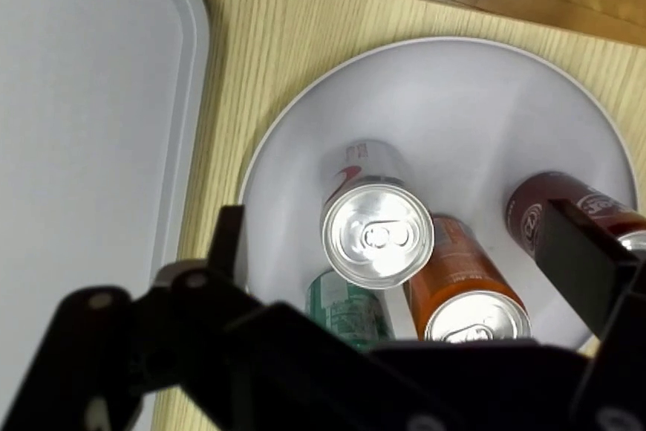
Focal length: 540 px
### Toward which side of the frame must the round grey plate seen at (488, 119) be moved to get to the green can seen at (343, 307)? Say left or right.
left

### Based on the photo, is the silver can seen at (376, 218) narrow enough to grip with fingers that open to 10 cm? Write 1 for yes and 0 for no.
1

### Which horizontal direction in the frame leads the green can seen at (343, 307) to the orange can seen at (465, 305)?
right

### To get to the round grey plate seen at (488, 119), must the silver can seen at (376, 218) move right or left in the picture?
right

